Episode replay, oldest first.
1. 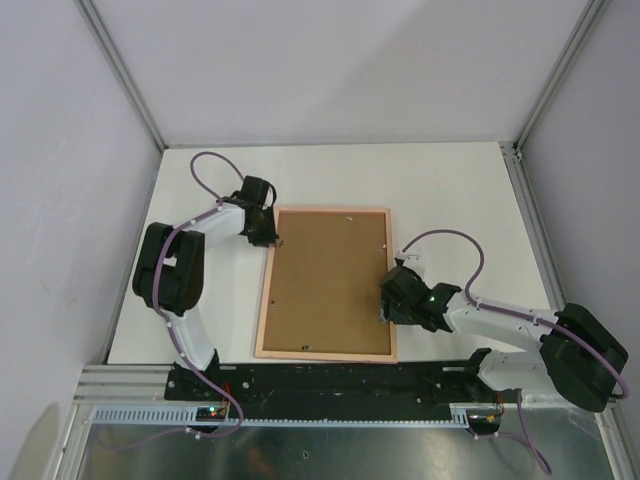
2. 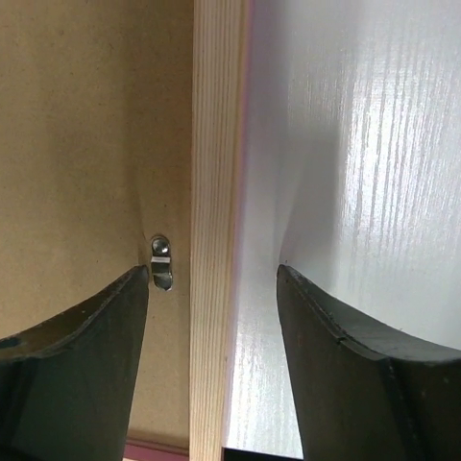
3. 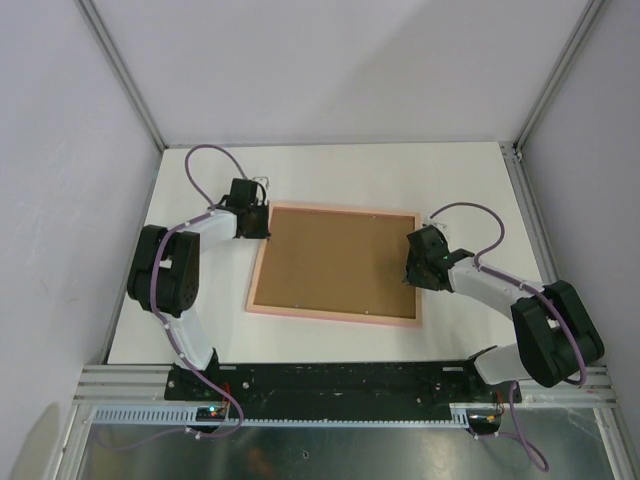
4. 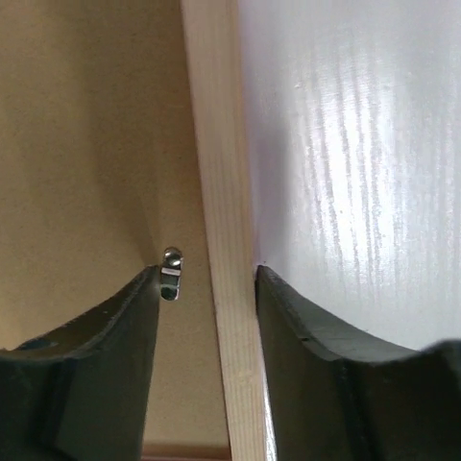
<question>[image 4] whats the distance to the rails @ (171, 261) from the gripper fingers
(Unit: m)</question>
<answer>0.02 m</answer>
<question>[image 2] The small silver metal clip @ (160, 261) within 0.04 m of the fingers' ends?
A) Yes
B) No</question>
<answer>A) Yes</answer>
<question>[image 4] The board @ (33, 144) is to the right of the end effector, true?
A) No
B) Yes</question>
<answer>A) No</answer>
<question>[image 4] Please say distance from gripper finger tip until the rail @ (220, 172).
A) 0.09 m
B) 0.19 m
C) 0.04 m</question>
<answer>C) 0.04 m</answer>
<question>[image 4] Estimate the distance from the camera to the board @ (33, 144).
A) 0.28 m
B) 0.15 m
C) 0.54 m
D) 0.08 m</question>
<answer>B) 0.15 m</answer>
